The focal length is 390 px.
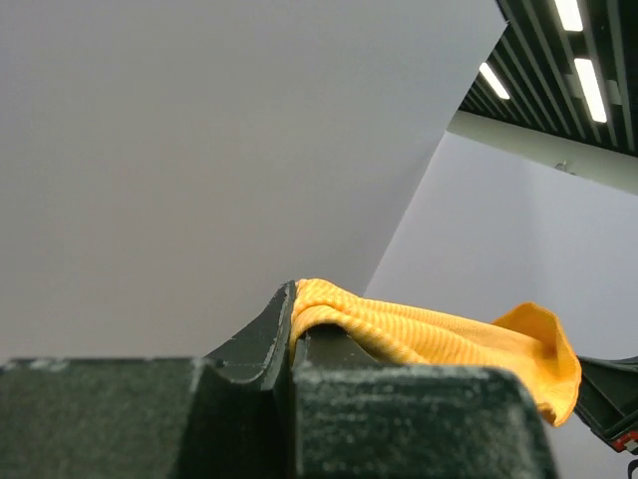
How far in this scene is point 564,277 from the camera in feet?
2.505

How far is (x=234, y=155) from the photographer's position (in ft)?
1.904

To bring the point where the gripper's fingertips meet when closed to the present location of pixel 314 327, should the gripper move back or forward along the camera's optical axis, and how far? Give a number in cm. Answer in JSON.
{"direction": "back", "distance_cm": 5.3}

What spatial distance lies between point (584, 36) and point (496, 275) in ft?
7.336

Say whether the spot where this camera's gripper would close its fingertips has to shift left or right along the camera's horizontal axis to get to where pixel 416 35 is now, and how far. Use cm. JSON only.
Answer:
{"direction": "right", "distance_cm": 18.3}

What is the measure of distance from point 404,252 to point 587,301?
39.5cm

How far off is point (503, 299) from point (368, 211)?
34.5cm

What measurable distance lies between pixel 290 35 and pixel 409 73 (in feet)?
0.961

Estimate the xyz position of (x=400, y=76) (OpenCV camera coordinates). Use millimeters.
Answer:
(155, -311, 725)

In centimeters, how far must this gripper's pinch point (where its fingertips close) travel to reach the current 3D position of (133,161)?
43.2

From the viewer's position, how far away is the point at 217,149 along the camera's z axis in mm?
559

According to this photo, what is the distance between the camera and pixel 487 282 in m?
0.851

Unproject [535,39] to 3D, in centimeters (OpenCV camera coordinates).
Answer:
(142.5, -133.0, 252.1)

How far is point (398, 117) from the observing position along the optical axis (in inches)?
30.85

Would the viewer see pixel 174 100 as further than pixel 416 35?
No

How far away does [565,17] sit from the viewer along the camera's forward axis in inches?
84.36

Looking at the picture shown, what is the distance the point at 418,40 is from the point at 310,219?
0.382 m

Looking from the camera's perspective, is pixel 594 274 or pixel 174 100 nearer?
pixel 174 100

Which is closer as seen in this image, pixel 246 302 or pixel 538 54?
pixel 246 302

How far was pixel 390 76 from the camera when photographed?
70.6 centimetres

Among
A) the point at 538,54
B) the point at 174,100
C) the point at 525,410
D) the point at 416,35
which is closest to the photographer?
the point at 525,410

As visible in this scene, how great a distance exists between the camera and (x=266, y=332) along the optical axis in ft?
0.306

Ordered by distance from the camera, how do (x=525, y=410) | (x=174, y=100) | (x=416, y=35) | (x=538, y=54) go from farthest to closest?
(x=538, y=54), (x=416, y=35), (x=174, y=100), (x=525, y=410)

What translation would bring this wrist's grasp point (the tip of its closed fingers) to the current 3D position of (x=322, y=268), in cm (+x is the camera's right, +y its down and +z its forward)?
(1.7, 3.8, 71.6)

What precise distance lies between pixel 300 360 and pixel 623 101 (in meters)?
3.665

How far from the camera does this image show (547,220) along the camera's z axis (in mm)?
795

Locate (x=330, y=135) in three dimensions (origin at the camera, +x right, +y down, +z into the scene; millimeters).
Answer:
(24, -189, 682)
